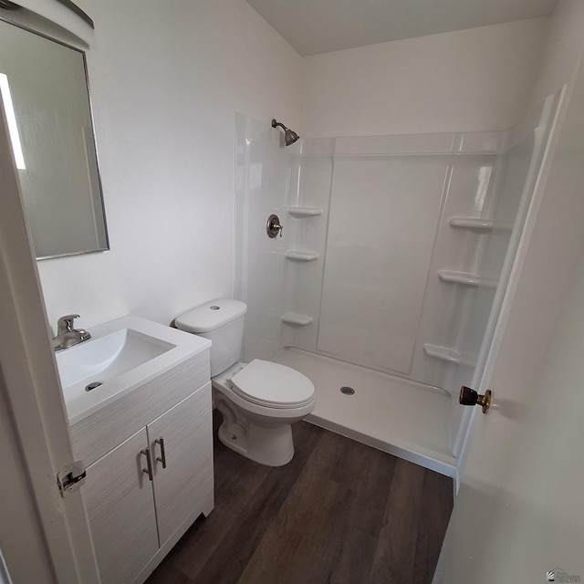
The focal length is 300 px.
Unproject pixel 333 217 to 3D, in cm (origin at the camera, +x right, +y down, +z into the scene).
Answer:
(32, -57, 229)

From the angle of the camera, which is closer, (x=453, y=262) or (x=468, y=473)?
(x=468, y=473)

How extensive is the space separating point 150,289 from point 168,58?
96 centimetres

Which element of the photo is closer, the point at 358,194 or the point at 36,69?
the point at 36,69

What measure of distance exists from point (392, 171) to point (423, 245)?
0.55 m

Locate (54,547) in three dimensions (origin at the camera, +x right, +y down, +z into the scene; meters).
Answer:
(-0.32, 0.35, 0.41)

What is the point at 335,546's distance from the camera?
4.00ft

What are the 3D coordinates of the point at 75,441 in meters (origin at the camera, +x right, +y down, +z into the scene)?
(-0.52, 0.36, 0.72)

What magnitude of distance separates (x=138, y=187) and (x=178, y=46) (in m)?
0.62

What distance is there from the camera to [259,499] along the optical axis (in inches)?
54.9

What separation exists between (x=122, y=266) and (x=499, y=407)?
4.30ft

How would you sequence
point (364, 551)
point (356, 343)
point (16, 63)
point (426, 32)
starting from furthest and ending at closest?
point (356, 343) → point (426, 32) → point (364, 551) → point (16, 63)

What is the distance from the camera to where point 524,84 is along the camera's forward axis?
1657 mm

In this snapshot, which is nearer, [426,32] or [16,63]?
[16,63]

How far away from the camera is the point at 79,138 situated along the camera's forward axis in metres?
1.00

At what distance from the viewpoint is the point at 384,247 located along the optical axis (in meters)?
2.18

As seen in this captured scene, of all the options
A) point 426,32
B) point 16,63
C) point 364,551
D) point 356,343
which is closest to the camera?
point 16,63

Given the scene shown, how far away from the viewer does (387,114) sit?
198cm

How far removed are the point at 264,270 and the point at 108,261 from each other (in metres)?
1.10

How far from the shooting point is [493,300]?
4.52 ft

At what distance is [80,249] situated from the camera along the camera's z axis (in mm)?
1062

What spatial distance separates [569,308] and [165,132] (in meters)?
1.44

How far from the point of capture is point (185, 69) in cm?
131
